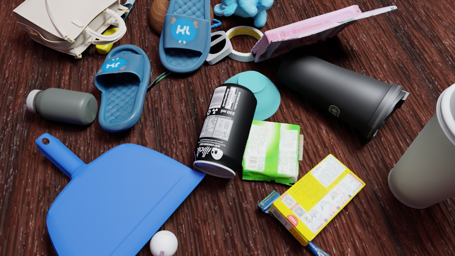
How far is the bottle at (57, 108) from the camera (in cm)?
58.9
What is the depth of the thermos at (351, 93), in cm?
60.6
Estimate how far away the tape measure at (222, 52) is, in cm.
69.3
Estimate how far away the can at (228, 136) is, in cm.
54.9
